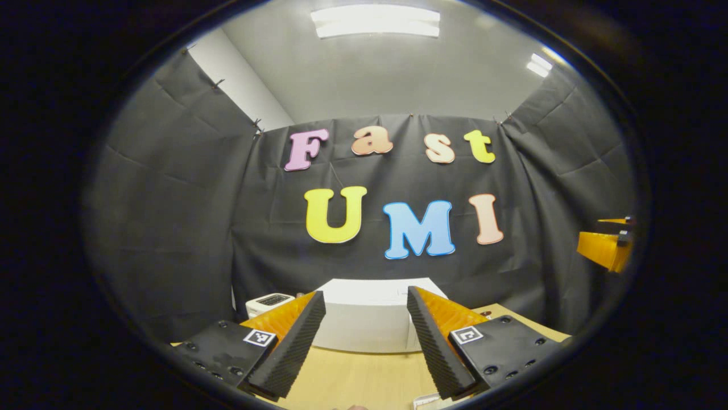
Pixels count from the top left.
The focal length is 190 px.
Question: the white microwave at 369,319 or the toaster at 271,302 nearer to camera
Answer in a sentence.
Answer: Measured from the camera, the closer of the white microwave at 369,319 and the toaster at 271,302 is the white microwave.

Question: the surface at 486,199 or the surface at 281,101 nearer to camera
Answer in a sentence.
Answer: Measured from the camera, the closer of the surface at 486,199 and the surface at 281,101 is the surface at 486,199.

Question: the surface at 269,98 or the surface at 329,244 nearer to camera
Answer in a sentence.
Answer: Measured from the camera, the closer of the surface at 269,98 and the surface at 329,244 is the surface at 329,244.

